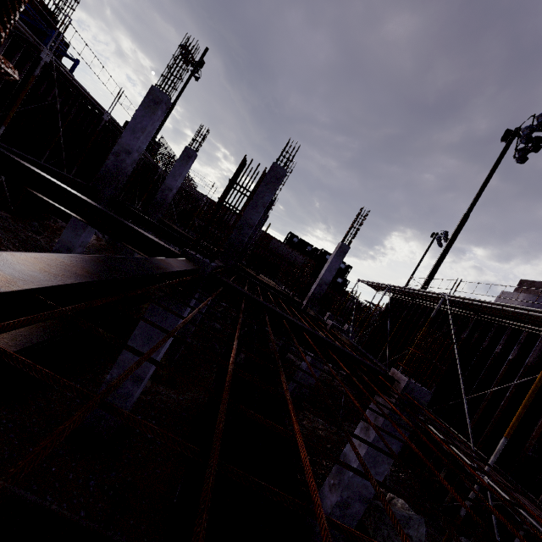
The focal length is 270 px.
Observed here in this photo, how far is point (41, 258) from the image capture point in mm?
1475

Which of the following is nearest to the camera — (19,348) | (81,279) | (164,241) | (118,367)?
(19,348)

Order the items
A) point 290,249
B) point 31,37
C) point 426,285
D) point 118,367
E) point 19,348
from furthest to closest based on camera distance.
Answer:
point 290,249 → point 426,285 → point 31,37 → point 118,367 → point 19,348

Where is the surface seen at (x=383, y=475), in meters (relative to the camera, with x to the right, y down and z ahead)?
(2.22, 4.05, 5.37)

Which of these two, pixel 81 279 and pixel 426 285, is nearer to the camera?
pixel 81 279

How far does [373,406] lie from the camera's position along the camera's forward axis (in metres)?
5.80

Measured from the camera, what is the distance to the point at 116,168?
9.56 metres

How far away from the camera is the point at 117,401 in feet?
16.2

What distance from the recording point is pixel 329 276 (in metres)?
15.3

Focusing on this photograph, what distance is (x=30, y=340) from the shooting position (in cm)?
138

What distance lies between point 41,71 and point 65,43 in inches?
684

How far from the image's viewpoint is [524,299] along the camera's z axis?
1239cm

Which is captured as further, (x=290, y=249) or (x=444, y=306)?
(x=290, y=249)

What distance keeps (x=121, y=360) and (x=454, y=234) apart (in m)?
17.1

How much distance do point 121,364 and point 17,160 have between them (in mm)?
4069

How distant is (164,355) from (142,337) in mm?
4951

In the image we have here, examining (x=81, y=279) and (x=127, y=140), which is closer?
(x=81, y=279)

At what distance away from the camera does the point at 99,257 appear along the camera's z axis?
2.07 m

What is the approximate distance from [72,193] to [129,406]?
4106mm

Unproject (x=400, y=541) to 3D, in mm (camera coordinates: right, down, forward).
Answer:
(2595, 5437, 5445)

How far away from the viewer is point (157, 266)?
295cm

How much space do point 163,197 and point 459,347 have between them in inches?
594

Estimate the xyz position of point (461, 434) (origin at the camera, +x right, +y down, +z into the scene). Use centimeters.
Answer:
(597, 514, 851)
